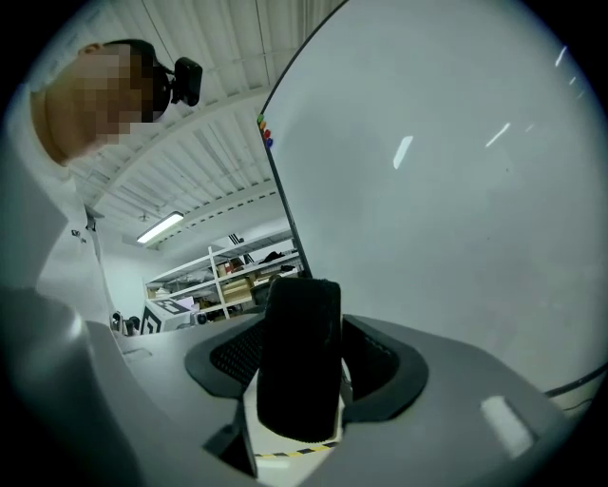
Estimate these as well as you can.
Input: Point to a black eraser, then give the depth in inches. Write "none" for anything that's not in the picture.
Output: x=298, y=361, 3 inches
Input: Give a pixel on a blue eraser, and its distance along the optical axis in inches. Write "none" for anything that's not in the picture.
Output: none
